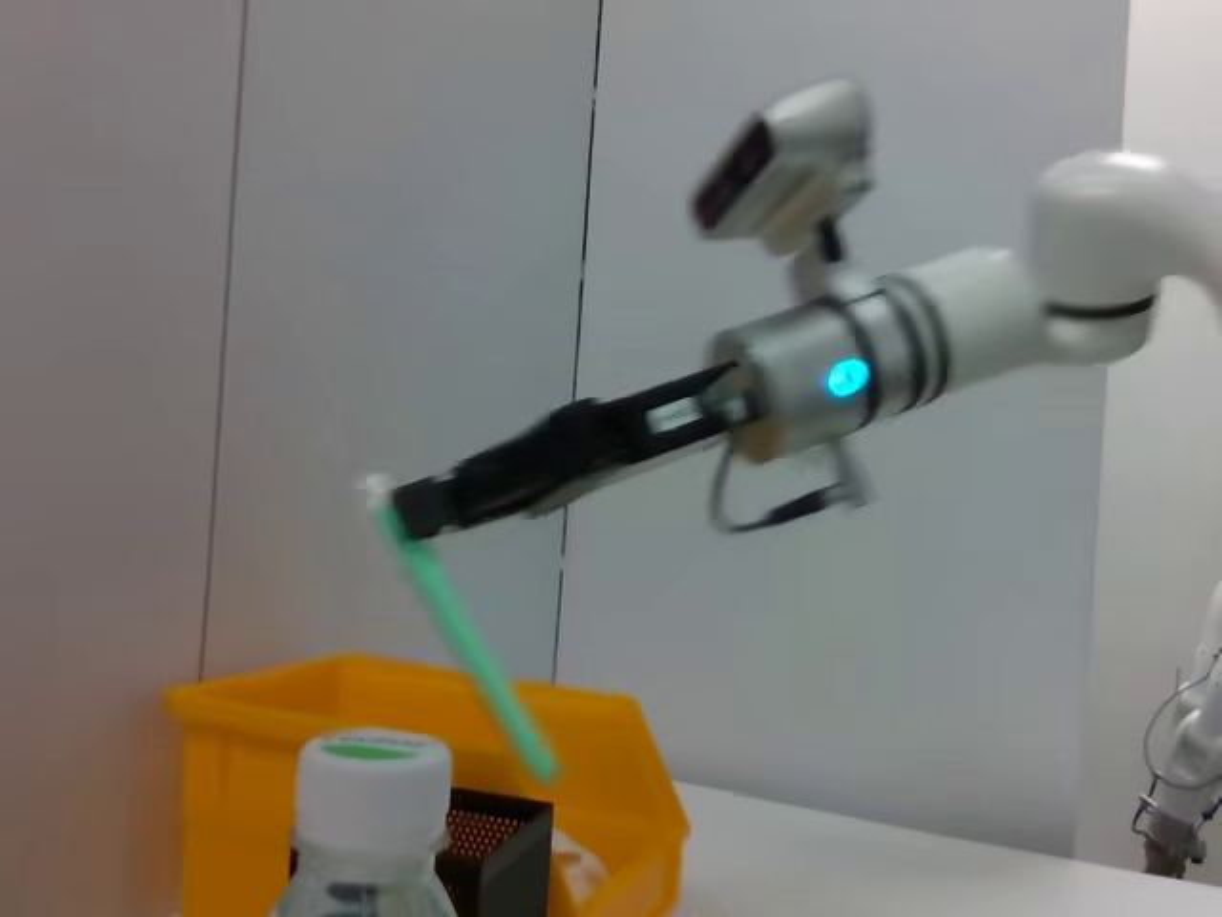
Prompt: would the yellow bin near [249, 725] travel farther from the camera or closer to it on its way to the bottle cap near [371, 784]?
Response: closer

Prompt: Is the bottle cap near [371, 784] thinner than 1 cm across?
Response: No.

